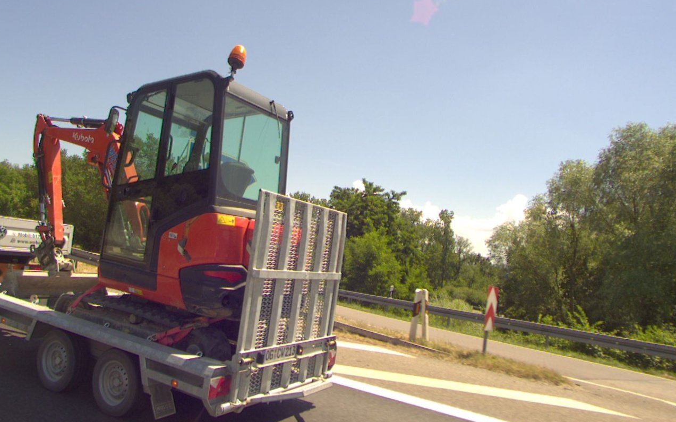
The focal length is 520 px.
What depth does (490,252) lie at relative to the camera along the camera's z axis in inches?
1445

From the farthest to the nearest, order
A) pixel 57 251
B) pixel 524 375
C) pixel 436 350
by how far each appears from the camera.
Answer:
1. pixel 436 350
2. pixel 524 375
3. pixel 57 251

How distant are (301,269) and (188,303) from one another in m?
1.14

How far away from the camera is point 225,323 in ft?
13.8

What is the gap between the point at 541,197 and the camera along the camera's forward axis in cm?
3997

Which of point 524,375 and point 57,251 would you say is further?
point 524,375

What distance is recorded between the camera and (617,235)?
34864 mm

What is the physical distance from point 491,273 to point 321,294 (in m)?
36.4

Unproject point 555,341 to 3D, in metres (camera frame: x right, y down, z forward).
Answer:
(7.15, 4.20, 17.93)

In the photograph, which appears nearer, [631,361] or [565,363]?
[565,363]

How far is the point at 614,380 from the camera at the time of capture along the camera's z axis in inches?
408

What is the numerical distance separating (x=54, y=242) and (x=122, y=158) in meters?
1.27

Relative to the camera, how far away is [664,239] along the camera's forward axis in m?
29.3

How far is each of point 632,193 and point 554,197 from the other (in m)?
7.46

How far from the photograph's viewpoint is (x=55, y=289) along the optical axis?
6.09m

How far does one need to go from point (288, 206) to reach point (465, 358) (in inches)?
244

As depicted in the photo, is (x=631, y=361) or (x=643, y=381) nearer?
(x=643, y=381)

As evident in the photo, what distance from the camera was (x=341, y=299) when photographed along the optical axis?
3500 mm

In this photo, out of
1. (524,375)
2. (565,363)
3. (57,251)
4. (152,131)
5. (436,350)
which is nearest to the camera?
(152,131)

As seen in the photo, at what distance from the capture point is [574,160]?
42.0 m

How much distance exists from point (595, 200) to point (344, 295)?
3640cm

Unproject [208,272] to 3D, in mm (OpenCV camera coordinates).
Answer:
(-1022, 465, 4036)

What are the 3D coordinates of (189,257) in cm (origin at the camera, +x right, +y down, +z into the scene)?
(-121, 36, 415)
